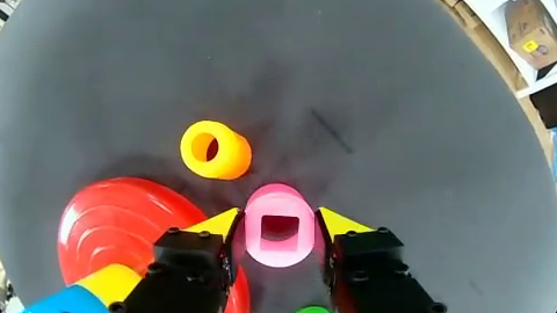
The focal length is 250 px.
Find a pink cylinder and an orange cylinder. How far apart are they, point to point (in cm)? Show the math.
Pink cylinder: at (281, 224), depth ≈ 10.7 cm
Orange cylinder: at (229, 153), depth ≈ 11.3 cm
Gap in the image plane ≈ 4.1 cm
Depth gap = 11.3 - 10.7 = 0.6 cm
Total distance = sqrt(gap in the image plane^2 + depth gap^2) = sqrt(4.1^2 + 0.6^2) = 4.1 cm
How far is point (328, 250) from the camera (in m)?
0.09
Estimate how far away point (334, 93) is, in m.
0.17
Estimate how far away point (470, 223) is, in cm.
15.4
